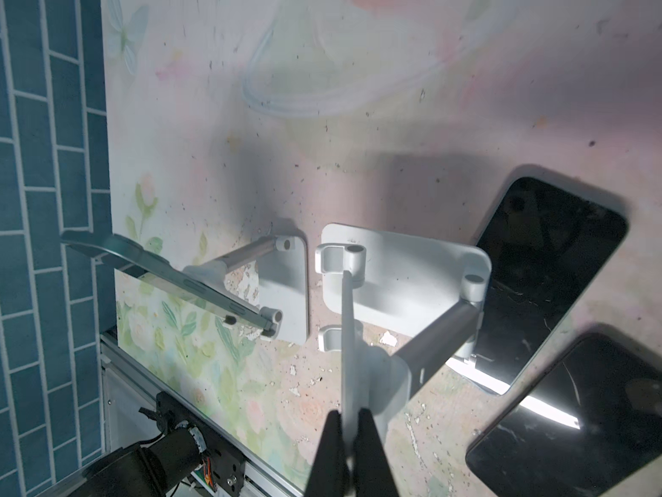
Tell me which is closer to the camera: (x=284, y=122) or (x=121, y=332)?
(x=284, y=122)

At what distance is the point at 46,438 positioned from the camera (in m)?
0.559

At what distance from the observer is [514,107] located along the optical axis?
0.644ft

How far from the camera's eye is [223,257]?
25.2cm

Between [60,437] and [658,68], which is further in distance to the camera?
[60,437]

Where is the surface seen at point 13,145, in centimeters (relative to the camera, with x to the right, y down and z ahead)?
(-46.4, -14.1, 45.6)

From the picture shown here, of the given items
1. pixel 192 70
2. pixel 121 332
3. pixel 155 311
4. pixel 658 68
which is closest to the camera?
pixel 658 68

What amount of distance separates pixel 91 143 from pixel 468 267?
64.2 centimetres

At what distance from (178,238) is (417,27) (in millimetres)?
376

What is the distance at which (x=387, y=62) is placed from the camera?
0.240 metres

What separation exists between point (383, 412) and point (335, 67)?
0.266 metres

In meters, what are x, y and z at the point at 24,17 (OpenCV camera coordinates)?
(-0.427, -0.302, 0.444)

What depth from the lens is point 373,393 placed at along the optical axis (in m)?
0.094

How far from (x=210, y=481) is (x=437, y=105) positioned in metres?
0.551

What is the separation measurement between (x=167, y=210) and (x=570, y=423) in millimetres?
497

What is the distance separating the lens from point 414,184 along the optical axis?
0.238 metres

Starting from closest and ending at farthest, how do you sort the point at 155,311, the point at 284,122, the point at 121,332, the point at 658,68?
the point at 658,68 < the point at 284,122 < the point at 155,311 < the point at 121,332

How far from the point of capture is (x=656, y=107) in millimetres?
160

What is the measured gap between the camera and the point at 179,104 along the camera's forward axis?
1.275 feet

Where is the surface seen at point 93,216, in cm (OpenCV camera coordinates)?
(-43.1, -5.3, 55.3)

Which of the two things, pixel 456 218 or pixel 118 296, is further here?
pixel 118 296

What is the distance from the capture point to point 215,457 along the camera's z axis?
1.383 ft

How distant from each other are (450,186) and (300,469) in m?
0.350
